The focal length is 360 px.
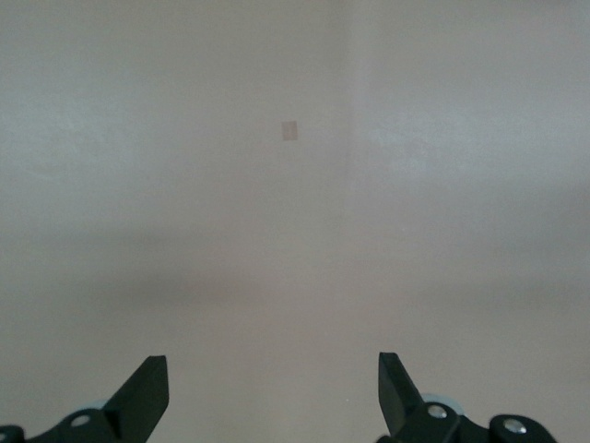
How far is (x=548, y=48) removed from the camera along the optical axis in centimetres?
55.2

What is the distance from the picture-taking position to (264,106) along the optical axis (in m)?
0.548

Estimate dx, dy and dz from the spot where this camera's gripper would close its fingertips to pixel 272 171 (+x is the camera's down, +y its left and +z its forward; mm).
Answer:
(-148, 30, 400)

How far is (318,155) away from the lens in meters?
0.563

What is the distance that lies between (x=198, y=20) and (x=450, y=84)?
395 millimetres

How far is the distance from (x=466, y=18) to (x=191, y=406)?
2.547 feet

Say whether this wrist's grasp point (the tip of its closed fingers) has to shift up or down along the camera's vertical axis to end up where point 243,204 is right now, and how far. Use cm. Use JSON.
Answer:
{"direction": "up", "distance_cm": 9.6}

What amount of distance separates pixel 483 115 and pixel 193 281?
1.764 feet

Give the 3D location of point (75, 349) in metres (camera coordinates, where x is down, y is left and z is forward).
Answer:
(0.209, 0.376, 0.597)

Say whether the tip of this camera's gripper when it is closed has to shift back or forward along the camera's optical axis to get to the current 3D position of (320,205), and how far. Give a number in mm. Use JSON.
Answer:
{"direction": "forward", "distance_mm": 412}

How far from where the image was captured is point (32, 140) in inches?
21.37

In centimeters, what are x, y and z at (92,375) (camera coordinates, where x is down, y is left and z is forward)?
(25.6, 35.1, 60.5)

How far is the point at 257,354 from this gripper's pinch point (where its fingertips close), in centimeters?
47.9

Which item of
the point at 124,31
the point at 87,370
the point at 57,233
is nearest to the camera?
the point at 124,31

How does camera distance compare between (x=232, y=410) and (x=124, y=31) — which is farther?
(x=232, y=410)

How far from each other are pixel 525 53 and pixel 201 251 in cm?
59.7

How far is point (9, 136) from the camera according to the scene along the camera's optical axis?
540mm

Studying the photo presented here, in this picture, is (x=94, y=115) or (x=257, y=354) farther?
(x=257, y=354)

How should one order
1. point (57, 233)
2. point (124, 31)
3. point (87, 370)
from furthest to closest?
point (87, 370) → point (57, 233) → point (124, 31)

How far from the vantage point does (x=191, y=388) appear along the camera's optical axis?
2.022 feet

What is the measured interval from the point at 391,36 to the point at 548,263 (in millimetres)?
460

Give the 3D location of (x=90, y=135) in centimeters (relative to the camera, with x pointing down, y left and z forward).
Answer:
(-13.9, 31.8, 54.5)

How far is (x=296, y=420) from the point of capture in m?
0.634

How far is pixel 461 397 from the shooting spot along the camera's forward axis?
2.097ft

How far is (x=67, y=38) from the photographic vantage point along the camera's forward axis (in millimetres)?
523

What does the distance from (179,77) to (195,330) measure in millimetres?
407

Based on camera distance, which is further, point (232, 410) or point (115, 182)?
point (232, 410)
